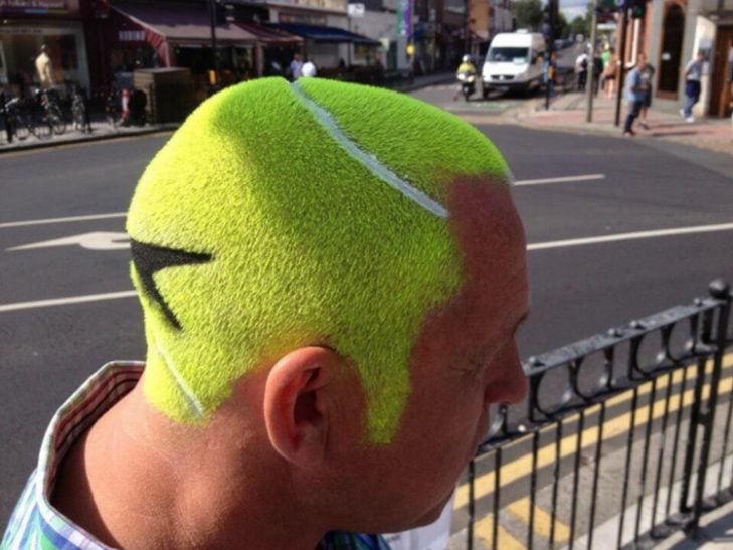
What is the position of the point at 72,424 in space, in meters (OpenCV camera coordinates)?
(-0.46, 0.24, 1.12)

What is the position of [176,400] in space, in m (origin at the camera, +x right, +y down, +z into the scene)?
(-0.24, 0.16, 0.89)

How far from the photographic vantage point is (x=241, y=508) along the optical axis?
2.89 feet

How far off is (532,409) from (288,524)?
144 cm

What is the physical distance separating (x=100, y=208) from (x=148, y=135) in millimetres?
8402

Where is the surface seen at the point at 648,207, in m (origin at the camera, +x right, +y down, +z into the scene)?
(3.49, -0.83, 8.80)

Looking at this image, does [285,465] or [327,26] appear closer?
[285,465]

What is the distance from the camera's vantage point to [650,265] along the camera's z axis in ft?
21.4

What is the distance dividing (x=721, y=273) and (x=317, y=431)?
6233 millimetres

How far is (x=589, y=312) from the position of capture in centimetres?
540

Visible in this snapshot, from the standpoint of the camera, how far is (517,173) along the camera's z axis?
430 inches

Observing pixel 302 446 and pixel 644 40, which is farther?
pixel 644 40

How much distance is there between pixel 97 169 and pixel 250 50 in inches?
668

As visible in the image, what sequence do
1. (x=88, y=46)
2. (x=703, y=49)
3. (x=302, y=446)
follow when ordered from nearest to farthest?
(x=302, y=446)
(x=703, y=49)
(x=88, y=46)

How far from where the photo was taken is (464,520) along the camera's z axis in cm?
320

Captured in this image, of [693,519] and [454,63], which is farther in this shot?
[454,63]

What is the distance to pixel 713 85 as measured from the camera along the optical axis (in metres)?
17.9

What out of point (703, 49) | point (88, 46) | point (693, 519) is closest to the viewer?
point (693, 519)

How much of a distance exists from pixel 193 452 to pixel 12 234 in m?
7.77

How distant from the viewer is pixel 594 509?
9.28 ft

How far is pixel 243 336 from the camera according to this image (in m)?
0.81

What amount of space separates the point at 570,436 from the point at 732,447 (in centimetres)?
82

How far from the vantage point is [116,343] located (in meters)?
5.00
